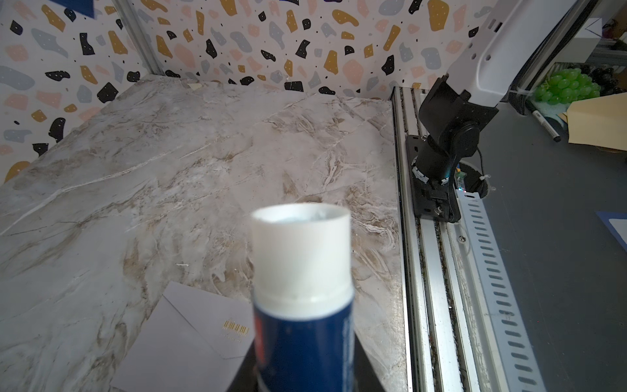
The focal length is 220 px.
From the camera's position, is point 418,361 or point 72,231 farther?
point 72,231

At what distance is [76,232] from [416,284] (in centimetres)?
51.6

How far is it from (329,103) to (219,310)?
49.4 centimetres

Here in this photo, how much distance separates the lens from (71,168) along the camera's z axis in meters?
0.422

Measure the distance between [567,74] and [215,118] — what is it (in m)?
0.802

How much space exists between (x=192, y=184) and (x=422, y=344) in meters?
0.420

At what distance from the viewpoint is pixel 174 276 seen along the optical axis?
1.001 ft

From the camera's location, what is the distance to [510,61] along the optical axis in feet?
0.829

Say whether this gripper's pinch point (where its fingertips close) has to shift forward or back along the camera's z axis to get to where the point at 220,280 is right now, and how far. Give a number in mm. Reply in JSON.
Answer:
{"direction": "forward", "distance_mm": 208}

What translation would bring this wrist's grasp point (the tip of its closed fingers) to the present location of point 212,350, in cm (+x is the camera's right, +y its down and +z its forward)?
(-11.2, 10.5, 16.2)

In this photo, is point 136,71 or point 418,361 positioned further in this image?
point 136,71

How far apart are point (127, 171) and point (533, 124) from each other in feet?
2.873

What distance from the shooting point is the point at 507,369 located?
0.808 ft

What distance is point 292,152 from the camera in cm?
45.2

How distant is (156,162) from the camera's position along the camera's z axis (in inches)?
17.05

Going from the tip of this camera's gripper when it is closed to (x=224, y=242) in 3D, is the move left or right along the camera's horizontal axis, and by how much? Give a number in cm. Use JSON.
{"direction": "left", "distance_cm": 12.8}

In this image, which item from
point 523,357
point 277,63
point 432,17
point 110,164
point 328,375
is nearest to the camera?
point 328,375

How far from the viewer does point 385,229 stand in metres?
0.351

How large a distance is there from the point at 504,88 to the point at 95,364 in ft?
1.877

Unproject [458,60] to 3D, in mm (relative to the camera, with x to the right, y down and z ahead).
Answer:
(197, -179, 289)

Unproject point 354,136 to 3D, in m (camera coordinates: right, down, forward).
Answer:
(0.101, -0.145, 0.486)

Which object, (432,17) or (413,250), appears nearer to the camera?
(413,250)

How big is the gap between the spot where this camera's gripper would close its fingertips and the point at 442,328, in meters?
0.258

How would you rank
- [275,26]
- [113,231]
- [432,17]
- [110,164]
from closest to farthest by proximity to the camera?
[113,231] → [110,164] → [432,17] → [275,26]

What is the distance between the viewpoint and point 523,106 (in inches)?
21.35

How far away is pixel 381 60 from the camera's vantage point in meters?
0.574

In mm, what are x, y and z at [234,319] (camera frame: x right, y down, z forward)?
(-93, 131, 274)
